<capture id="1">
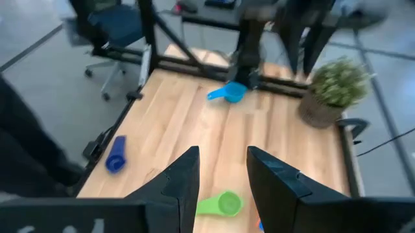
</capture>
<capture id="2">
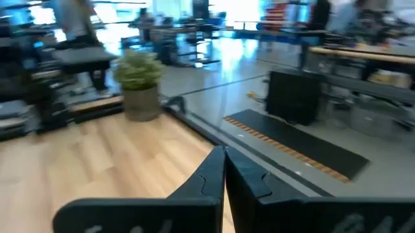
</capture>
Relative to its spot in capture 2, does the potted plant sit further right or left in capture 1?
right
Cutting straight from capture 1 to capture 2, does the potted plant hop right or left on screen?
left
